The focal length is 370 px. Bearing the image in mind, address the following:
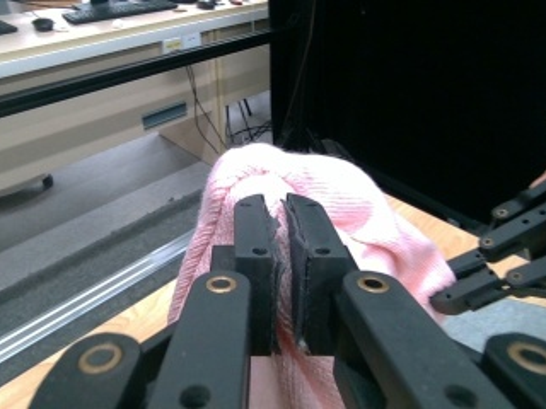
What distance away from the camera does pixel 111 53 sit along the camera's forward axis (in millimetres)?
1189

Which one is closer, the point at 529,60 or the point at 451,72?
the point at 529,60

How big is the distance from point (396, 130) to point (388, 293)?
154.0 cm

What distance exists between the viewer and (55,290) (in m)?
1.215

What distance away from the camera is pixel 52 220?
149.0 cm

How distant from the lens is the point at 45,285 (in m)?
1.229

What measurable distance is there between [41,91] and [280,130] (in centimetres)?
100.4

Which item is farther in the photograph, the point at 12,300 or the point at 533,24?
the point at 12,300

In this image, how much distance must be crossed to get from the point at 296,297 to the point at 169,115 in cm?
154.4

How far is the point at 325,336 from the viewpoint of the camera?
0.267 ft

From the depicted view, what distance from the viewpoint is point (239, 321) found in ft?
0.198

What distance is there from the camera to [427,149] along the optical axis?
1.446m

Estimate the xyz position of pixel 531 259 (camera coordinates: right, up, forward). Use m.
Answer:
(0.167, -0.036, 0.256)

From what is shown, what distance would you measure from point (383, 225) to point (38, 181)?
1.922 m

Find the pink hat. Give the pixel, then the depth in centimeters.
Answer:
(336,200), 12.6 centimeters

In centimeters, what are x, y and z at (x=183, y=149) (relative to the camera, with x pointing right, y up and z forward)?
(-49.3, 30.3, 199.0)

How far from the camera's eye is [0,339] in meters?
1.051

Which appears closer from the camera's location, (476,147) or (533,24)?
(533,24)
